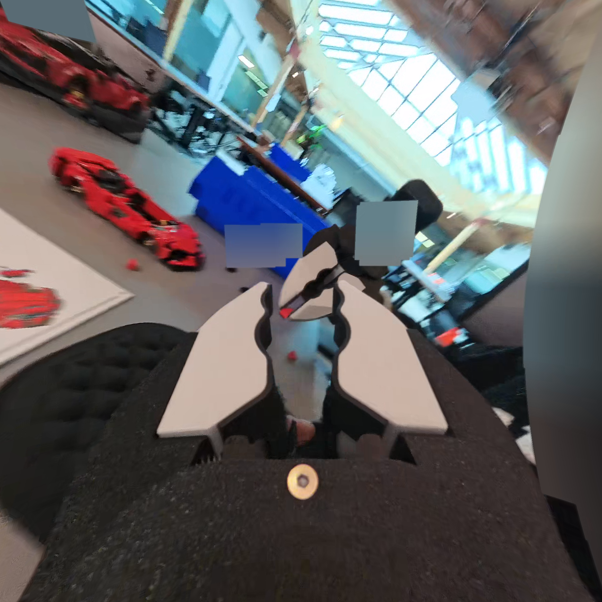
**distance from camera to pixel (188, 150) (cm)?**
Roughly 377.6 cm.

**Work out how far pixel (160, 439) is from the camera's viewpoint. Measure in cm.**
Its depth is about 6.1 cm.

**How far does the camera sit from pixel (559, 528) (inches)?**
6.2 in or so.

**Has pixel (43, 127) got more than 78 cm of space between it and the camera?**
no

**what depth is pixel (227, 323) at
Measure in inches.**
I'd estimate 3.8 in.

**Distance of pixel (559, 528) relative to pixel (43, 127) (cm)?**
Estimated: 65.1 cm.

